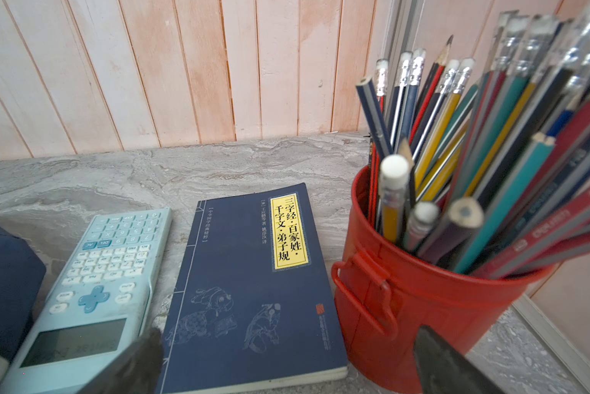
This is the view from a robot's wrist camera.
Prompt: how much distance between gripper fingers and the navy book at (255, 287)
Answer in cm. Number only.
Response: 13.0

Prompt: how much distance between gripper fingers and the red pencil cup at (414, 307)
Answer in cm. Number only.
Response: 6.3

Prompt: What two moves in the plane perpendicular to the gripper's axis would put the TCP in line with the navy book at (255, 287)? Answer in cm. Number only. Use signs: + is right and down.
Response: -2.6, 7.8

